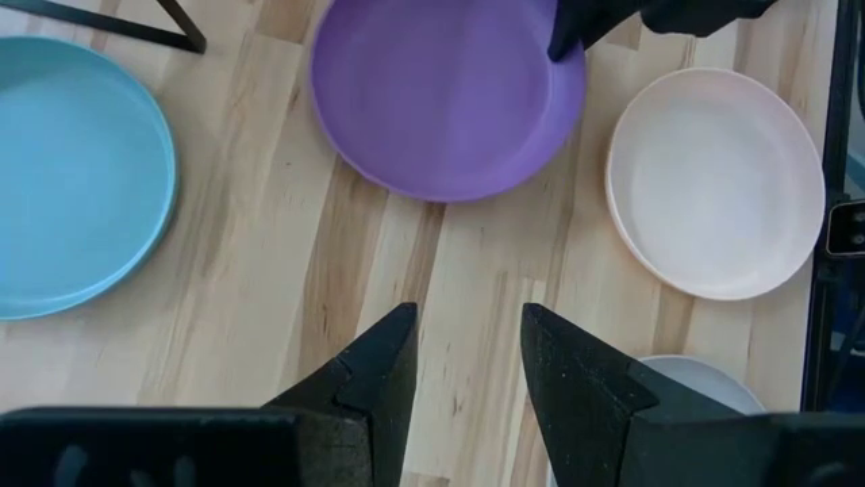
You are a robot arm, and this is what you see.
Keeping the camera still, which direction would the teal plate at (88, 164) have to move to be centred left-to-right in the image? Answer left or right. Format: JSON
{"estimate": "right"}
gripper goes 7 inches forward, fingertips short of the purple plate at (449, 106)? Format: JSON
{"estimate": true}
Would a person carrying the purple plate at (449, 106) over to the teal plate at (88, 164) have to move it toward the right or the left side of the photo? Format: JSON
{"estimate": "left"}
